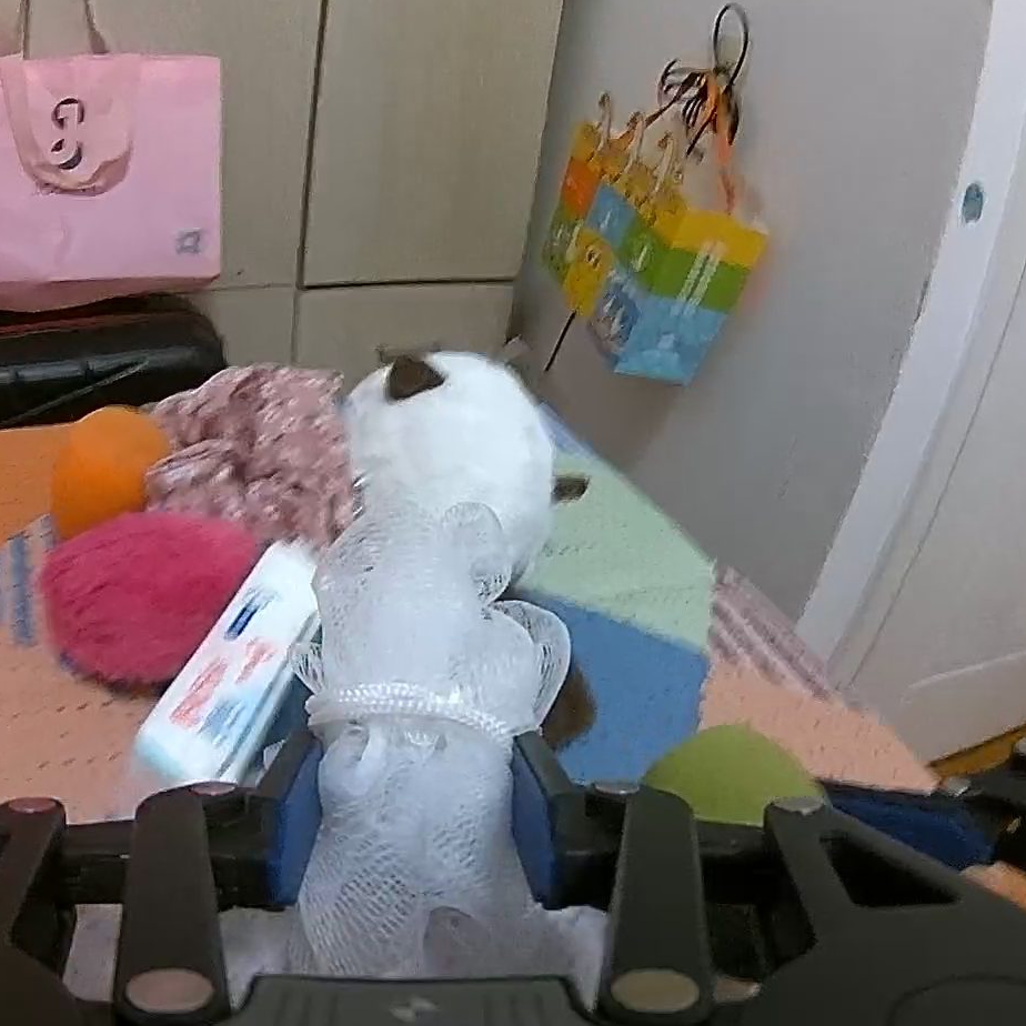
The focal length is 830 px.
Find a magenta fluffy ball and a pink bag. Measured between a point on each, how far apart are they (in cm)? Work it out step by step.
Magenta fluffy ball: pixel (134, 591), depth ≈ 20.6 cm
Pink bag: pixel (67, 175), depth ≈ 70.5 cm
Gap across the image ≈ 46.6 cm
Depth gap = 70.5 − 20.6 = 49.9 cm
Total distance = √(gap across the image² + depth gap²) = √(46.6² + 49.9²) = 68.3 cm
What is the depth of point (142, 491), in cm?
24.9
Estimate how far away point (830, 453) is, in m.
0.704
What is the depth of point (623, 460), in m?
1.011
